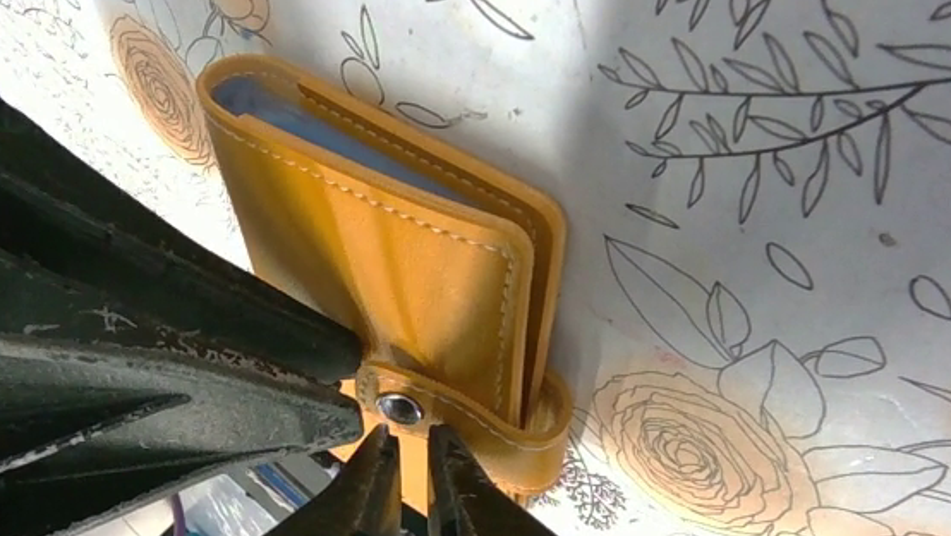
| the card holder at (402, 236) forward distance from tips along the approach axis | 0.3 in |
